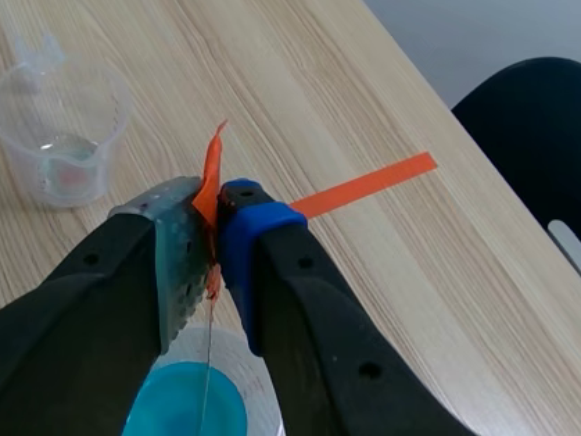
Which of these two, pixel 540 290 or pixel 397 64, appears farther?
pixel 397 64

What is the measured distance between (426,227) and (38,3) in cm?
43.5

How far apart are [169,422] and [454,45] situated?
938 mm

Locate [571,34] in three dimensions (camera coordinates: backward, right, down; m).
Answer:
(-0.951, 0.495, -0.324)

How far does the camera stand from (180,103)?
502 mm

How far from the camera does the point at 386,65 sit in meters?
0.606

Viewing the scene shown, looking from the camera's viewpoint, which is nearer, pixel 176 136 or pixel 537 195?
pixel 176 136

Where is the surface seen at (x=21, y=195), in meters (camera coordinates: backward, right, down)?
(-0.415, -0.211, -0.018)

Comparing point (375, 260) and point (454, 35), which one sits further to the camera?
point (454, 35)

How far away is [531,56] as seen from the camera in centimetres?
102.4

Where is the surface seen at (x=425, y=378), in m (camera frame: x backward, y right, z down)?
(-0.444, 0.107, 0.128)

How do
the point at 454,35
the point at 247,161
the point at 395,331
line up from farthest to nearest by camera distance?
the point at 454,35, the point at 247,161, the point at 395,331

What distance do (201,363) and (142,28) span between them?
0.344 m

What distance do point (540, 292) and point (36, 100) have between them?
0.490 m

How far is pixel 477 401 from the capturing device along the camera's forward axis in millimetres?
447

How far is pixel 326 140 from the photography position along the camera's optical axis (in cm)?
53.1

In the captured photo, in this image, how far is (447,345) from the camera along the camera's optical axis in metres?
0.464

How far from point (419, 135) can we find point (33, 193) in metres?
0.376

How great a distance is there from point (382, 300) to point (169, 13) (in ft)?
1.182

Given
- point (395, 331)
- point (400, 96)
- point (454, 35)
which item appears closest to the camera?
point (395, 331)

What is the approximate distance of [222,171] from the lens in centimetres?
48.0

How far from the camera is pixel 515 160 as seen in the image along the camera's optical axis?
0.625 meters

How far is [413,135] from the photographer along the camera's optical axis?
0.568m
